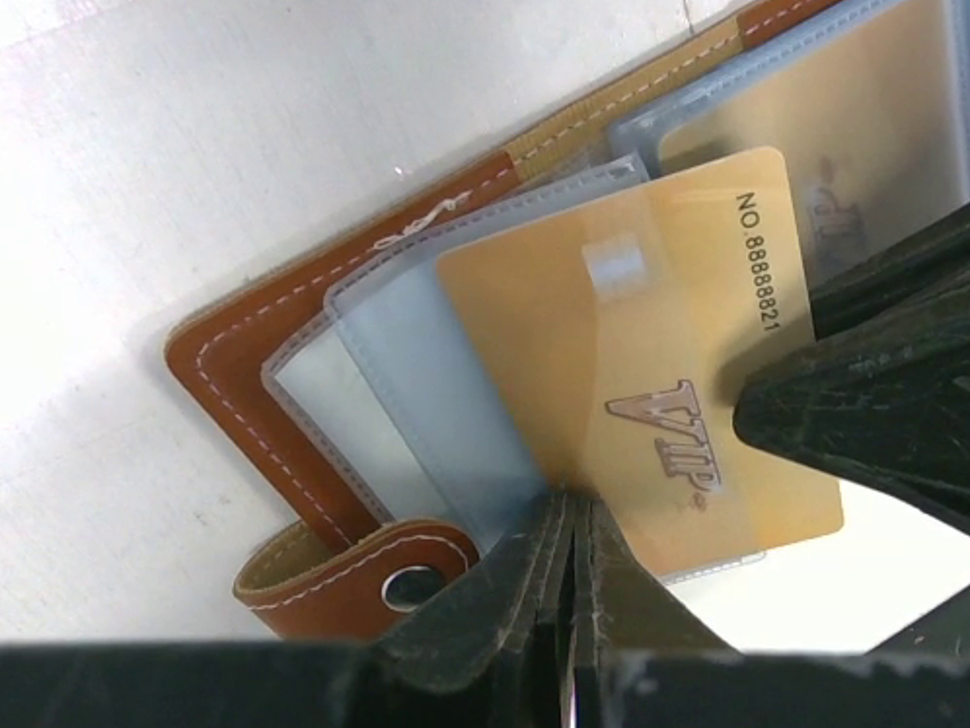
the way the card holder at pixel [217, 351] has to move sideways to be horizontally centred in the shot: right.
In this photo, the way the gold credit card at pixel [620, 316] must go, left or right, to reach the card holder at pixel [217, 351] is left.
